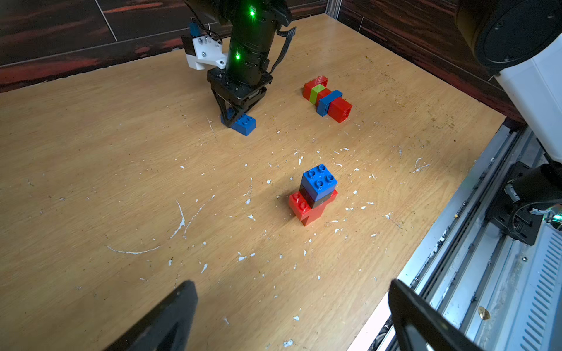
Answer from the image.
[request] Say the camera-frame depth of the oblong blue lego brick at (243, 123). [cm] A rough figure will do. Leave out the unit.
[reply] 38
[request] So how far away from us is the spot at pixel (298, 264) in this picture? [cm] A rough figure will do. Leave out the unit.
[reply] 28
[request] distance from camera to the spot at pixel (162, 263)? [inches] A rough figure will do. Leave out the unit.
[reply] 10
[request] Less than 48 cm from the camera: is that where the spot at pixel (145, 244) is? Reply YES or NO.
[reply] YES
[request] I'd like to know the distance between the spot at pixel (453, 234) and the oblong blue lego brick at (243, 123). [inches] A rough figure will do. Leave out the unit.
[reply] 16
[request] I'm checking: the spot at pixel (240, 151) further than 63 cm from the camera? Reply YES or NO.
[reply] NO
